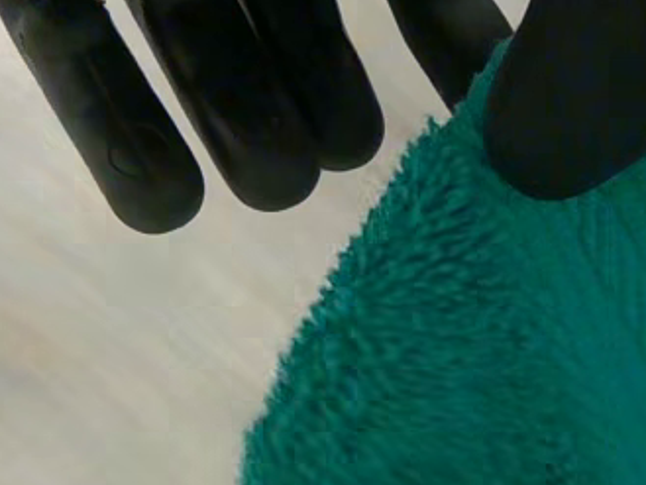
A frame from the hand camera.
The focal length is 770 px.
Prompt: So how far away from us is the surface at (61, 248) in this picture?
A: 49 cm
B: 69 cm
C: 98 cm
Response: A

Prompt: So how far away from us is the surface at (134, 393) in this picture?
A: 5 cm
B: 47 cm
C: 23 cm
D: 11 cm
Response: B

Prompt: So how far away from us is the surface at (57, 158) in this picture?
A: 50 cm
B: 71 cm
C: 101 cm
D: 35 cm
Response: A

